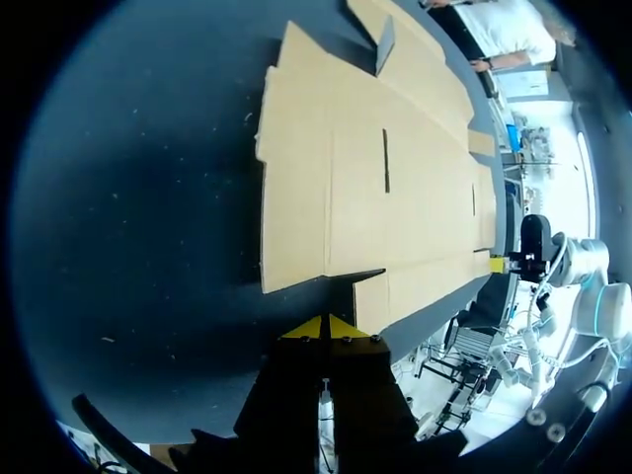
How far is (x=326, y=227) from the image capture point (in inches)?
3.83

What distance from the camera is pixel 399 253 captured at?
134mm

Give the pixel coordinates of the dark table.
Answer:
[148,197]

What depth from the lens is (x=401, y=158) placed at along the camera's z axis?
0.427 feet

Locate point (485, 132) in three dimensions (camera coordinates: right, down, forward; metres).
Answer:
(0.369, -0.258, 0.321)

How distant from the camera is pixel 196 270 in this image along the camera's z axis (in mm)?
69

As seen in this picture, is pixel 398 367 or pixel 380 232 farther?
pixel 398 367

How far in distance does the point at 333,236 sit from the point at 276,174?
0.043 metres

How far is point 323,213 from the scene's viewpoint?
95 mm

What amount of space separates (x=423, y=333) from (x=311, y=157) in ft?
0.593

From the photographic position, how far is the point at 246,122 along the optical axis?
0.241 ft

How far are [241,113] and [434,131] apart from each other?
0.176 metres

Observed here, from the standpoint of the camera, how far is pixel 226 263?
2.98 inches

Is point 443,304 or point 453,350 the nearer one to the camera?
point 443,304

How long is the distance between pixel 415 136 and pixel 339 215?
105mm

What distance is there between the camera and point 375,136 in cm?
11.5

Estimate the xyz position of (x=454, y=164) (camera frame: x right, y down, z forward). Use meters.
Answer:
(0.145, -0.090, 0.188)

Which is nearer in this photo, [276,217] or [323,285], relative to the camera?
[276,217]
